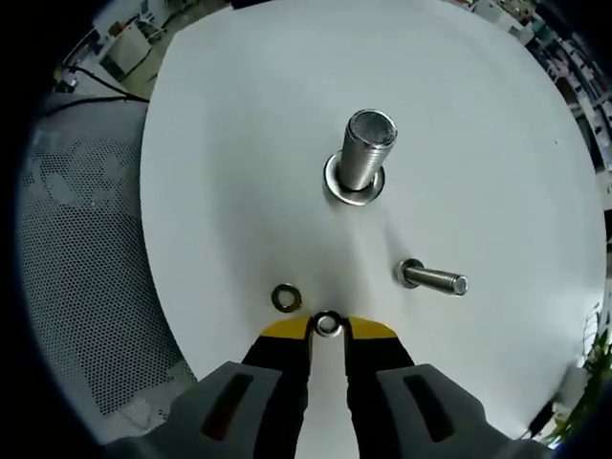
In this picture, how far from the camera is the spot at (466, 360)?
Close to 0.116 m.
The spot at (234, 268) from the spot at (361, 254), distance?
That's roughly 0.084 m.
How far is the spot at (342, 322) away from the spot at (244, 288)?
My estimate is 0.068 m.
is the spot at (244, 288) further away than 0.079 m from cam
Yes.
